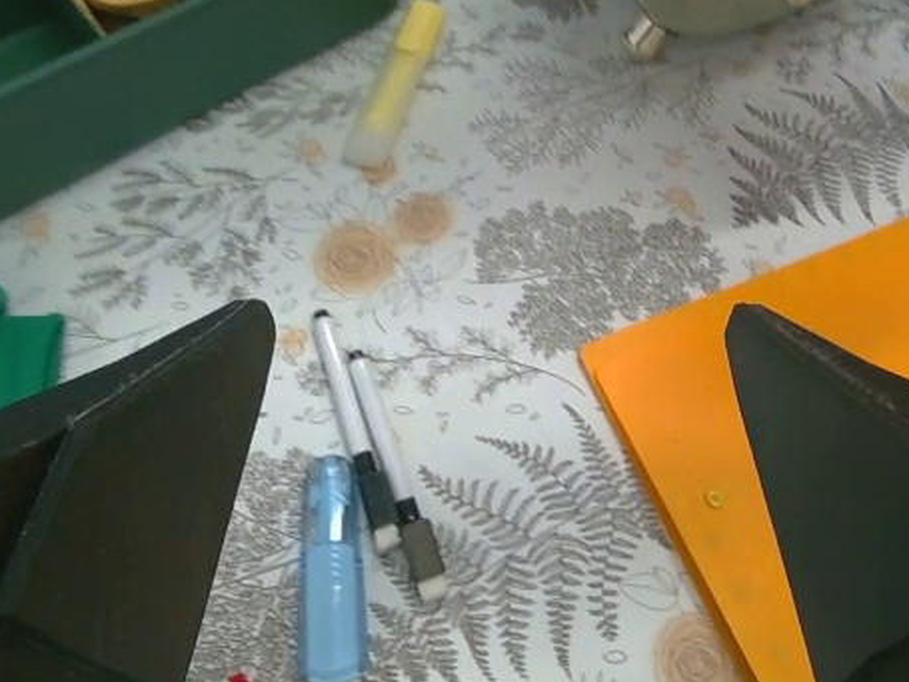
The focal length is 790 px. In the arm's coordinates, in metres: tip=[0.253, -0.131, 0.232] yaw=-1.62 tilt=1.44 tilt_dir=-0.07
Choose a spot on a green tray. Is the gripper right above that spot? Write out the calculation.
Green tray: at (66, 99)
Spot straight below the gripper: (433, 533)
Error right in the image: about -0.175 m
Error up in the image: about 0.167 m
Image right, in the arm's axes = (cos(yaw), sin(yaw)) = (cos(-1.62), sin(-1.62)) = (-0.049, -0.999)
Image up, in the arm's axes = (-sin(yaw), cos(yaw)) = (0.999, -0.049)
Move = error right * image right + error up * image up = -0.175 * (-0.049, -0.999) + 0.167 * (0.999, -0.049) = (0.175, 0.167) m
New position = tip + move = (0.253, -0.131) + (0.175, 0.167) = (0.428, 0.036) m
Length of the move = sqrt(0.175^2 + 0.167^2) = 0.242 m
Lined up (within 0.02 m)? 0.242 >= 0.02, so no
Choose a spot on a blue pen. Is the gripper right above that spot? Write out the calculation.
Blue pen: at (332, 631)
Spot straight below the gripper: (433, 533)
Error right in the image: about -0.036 m
Error up in the image: about -0.037 m
Image right, in the arm's axes = (cos(yaw), sin(yaw)) = (cos(-1.62), sin(-1.62)) = (-0.049, -0.999)
Image up, in the arm's axes = (-sin(yaw), cos(yaw)) = (0.999, -0.049)
Move = error right * image right + error up * image up = -0.036 * (-0.049, -0.999) + (-0.037) * (0.999, -0.049) = (-0.035, 0.038) m
New position = tip + move = (0.253, -0.131) + (-0.035, 0.038) = (0.218, -0.093) m
Length of the move = sqrt((-0.035)^2 + 0.038^2) = 0.052 m
Lined up (within 0.02 m)? 0.052 >= 0.02, so no
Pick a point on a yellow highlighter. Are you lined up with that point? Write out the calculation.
Yellow highlighter: at (382, 121)
Spot straight below the gripper: (433, 533)
Error right in the image: about -0.039 m
Error up in the image: about 0.208 m
Image right, in the arm's axes = (cos(yaw), sin(yaw)) = (cos(-1.62), sin(-1.62)) = (-0.049, -0.999)
Image up, in the arm's axes = (-sin(yaw), cos(yaw)) = (0.999, -0.049)
Move = error right * image right + error up * image up = -0.039 * (-0.049, -0.999) + 0.208 * (0.999, -0.049) = (0.210, 0.029) m
New position = tip + move = (0.253, -0.131) + (0.210, 0.029) = (0.463, -0.102) m
Length of the move = sqrt(0.210^2 + 0.029^2) = 0.212 m
Lined up (within 0.02 m)? 0.212 >= 0.02, so no
